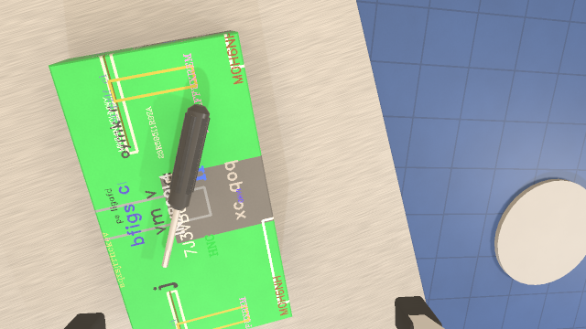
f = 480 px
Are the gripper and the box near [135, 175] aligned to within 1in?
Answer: nope
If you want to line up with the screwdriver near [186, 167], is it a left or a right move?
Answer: left
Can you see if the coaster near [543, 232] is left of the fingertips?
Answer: nope
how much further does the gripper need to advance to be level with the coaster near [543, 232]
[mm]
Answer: 212mm
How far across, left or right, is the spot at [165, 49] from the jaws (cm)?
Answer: 5cm left
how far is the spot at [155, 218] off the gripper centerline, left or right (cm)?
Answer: 6cm left
